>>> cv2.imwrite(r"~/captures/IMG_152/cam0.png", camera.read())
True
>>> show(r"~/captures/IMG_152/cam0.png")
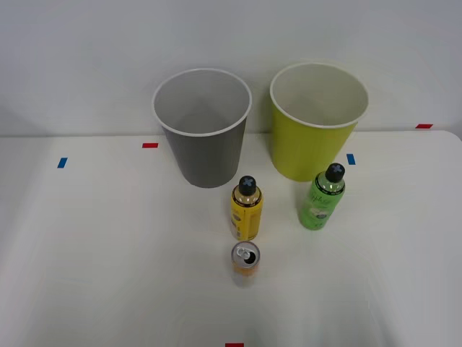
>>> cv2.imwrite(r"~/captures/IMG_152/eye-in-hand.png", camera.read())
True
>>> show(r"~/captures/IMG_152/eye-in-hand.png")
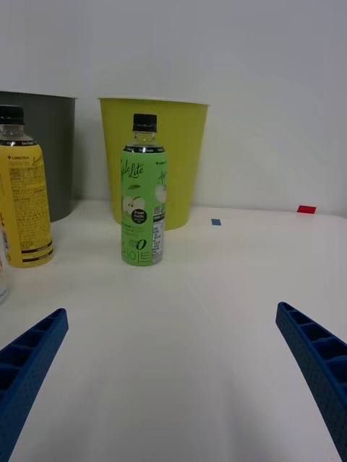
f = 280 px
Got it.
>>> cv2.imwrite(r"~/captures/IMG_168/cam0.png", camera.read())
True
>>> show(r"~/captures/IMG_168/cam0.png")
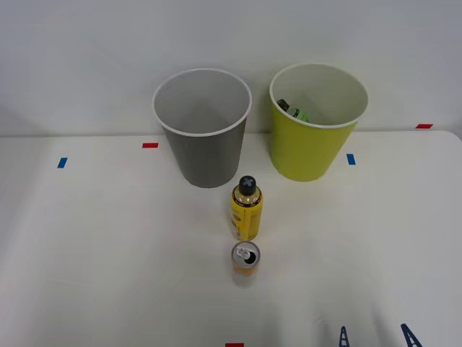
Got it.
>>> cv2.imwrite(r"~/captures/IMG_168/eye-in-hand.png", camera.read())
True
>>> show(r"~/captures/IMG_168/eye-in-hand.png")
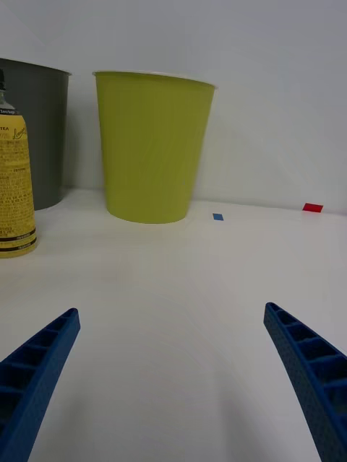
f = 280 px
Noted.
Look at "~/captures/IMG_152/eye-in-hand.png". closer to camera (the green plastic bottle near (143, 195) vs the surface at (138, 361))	the surface at (138, 361)
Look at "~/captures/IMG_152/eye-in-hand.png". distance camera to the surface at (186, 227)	22.4 inches
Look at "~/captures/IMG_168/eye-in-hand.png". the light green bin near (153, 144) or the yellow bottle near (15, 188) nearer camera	the yellow bottle
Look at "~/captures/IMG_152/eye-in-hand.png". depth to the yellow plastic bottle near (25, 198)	14.0 inches
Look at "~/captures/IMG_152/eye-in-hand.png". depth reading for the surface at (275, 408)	8.8 inches
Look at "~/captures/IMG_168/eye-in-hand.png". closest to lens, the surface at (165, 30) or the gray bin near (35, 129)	the gray bin near (35, 129)
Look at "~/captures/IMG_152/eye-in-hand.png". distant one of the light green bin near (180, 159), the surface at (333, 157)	the surface at (333, 157)
